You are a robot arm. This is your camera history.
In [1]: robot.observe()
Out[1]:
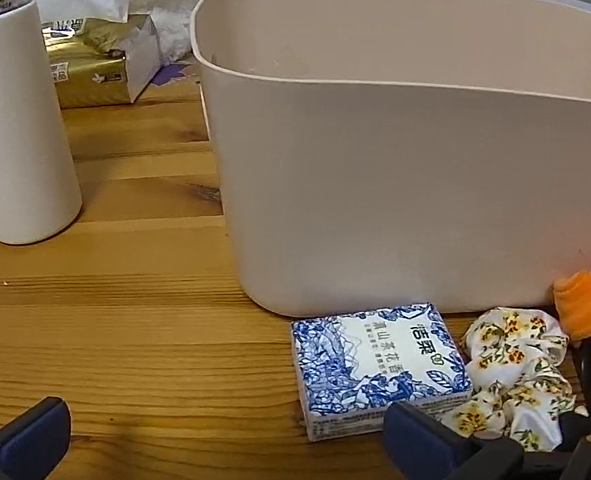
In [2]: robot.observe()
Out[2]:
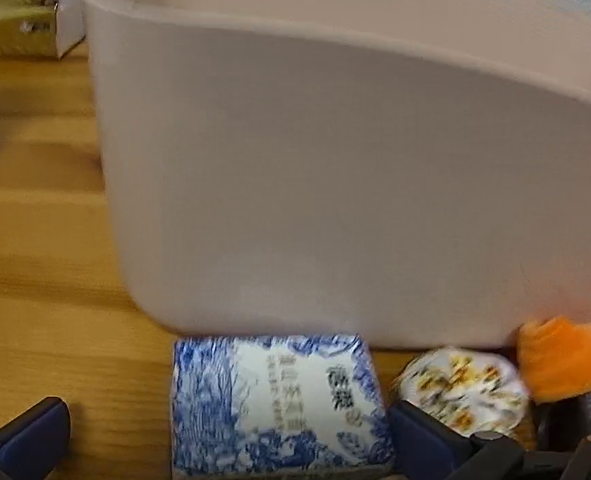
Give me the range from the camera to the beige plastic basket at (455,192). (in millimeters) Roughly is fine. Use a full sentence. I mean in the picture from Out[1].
Along the camera's viewing axis, the beige plastic basket at (455,192) is 168 mm out.
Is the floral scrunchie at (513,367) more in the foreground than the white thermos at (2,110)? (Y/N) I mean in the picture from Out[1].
Y.
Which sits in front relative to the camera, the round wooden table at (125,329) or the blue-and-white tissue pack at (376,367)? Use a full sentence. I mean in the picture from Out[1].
Between the round wooden table at (125,329) and the blue-and-white tissue pack at (376,367), the one more in the foreground is the blue-and-white tissue pack.
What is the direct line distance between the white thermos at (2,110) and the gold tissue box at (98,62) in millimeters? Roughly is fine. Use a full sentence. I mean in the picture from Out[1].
Between the white thermos at (2,110) and the gold tissue box at (98,62), the distance is 195 mm.
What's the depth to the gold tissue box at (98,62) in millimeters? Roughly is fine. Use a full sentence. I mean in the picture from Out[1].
From where the picture was taken, the gold tissue box at (98,62) is about 388 mm away.
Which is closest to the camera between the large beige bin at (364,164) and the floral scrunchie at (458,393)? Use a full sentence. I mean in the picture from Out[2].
Of the large beige bin at (364,164) and the floral scrunchie at (458,393), the one in front from the camera's view is the large beige bin.
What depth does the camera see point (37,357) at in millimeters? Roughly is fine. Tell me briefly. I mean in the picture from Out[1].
Point (37,357) is at a depth of 200 mm.
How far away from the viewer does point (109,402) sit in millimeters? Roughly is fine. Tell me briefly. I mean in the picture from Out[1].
From the lens, point (109,402) is about 185 mm away.
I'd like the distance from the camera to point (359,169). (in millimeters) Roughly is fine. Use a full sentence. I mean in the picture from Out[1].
Seen from the camera, point (359,169) lies at a depth of 161 mm.
